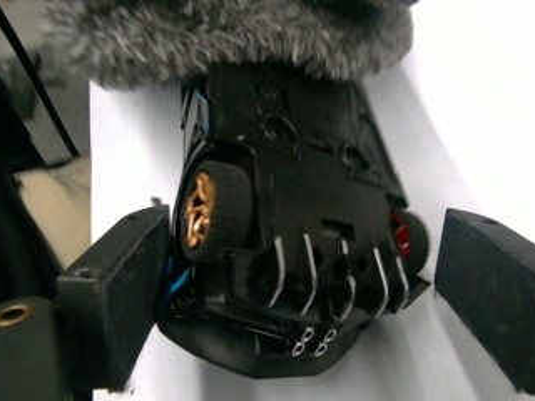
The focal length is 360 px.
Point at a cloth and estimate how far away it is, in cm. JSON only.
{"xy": [132, 42], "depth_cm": 8.8}
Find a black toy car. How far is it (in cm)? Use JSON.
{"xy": [300, 253], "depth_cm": 6.8}
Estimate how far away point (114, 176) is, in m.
0.152
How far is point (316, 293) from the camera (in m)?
0.069
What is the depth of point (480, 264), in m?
0.073
